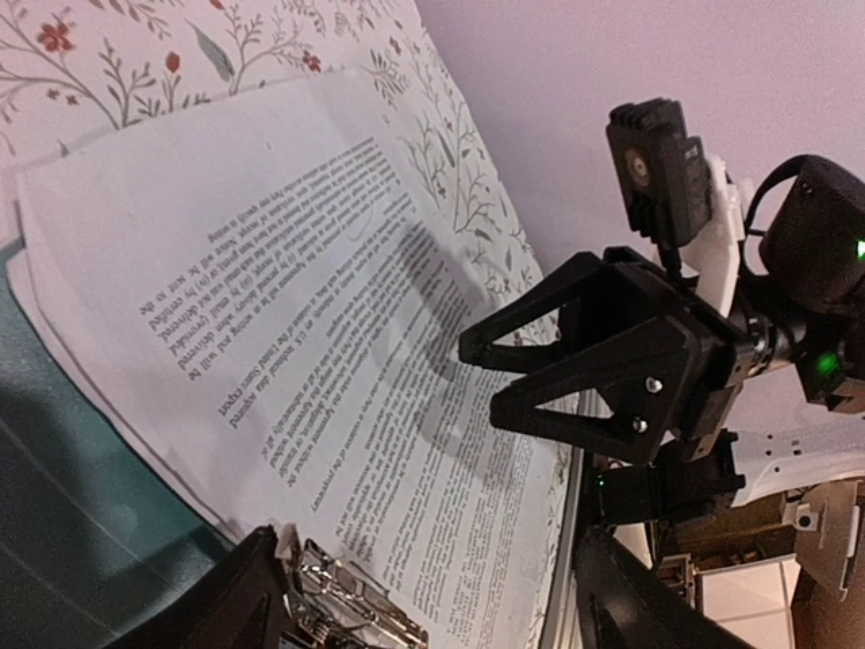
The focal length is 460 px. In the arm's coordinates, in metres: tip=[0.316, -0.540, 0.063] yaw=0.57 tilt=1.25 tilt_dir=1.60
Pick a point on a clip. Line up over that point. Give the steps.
Clip: pixel (345, 601)
Going straight down, the gripper lands at: (293, 548)
Offset right in the picture ≈ 0.023 m
Offset up in the picture ≈ -0.016 m
Picture right, in the arm's axes = (cos(yaw), sin(yaw)) = (cos(0.57), sin(0.57)) = (0.842, 0.540)
Picture up, in the arm's axes = (-sin(yaw), cos(yaw)) = (-0.540, 0.842)
Move = offset right × picture right + offset up × picture up = 0.023 × (0.842, 0.540) + (-0.016) × (-0.540, 0.842) = (0.028, -0.001) m
Goal = tip + move = (0.316, -0.540) + (0.028, -0.001) = (0.344, -0.541) m
Length of the move = √(0.028² + (-0.001)²) = 0.028 m
Lined up before the move (within 0.02 m)? 0.028 ≥ 0.02, so no
